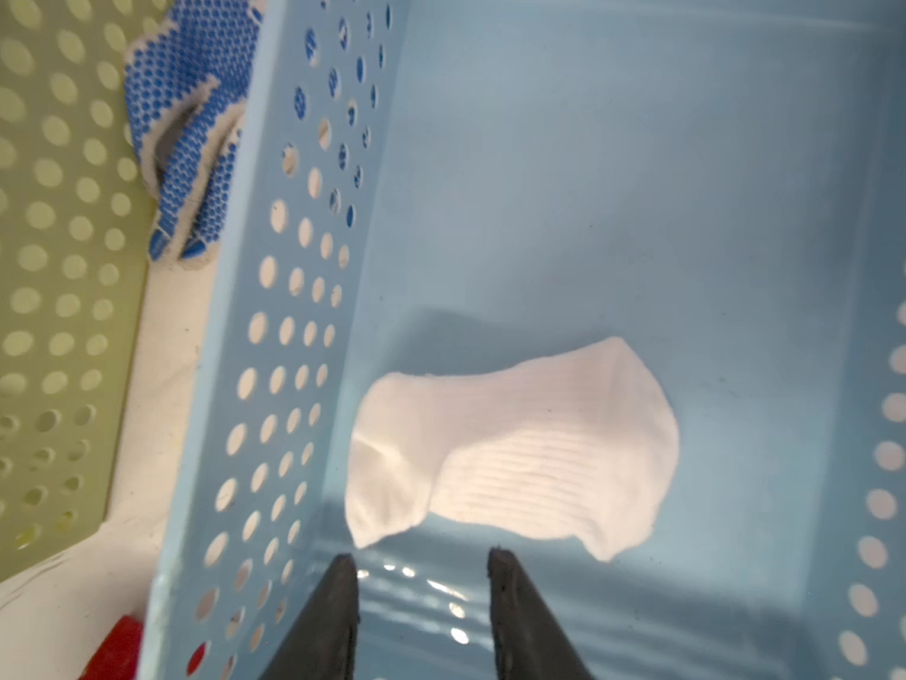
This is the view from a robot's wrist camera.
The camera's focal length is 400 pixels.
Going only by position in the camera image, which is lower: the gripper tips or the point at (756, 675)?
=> The point at (756, 675).
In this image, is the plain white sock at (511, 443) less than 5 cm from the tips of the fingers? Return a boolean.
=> False
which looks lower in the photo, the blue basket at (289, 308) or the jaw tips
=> The jaw tips.
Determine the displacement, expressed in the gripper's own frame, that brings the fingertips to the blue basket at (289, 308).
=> 42 mm to the left, then 42 mm up, then 54 mm forward.
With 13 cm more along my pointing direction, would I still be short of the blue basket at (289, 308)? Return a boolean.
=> False
